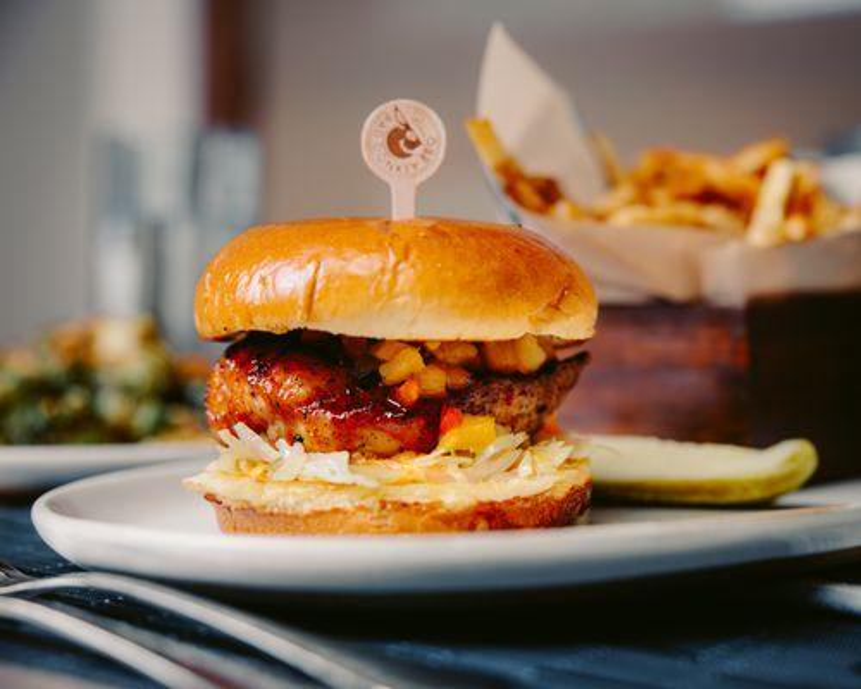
Input: Edge to edge, how wide is the burger sandwich (millimeters)?
Output: Somewhere near 102 mm.
Input: Could a parallel gripper set to 50 mm close around the round logo topper on pick?
Output: Yes
Input: Compute the real length of the bottom bun. (Unit: millimeters)
Output: Roughly 99 mm.
Input: how big is the sesame-free bun crust @ <395, 283> lengthwise
(Unit: millimeters)
Output: 106 mm.
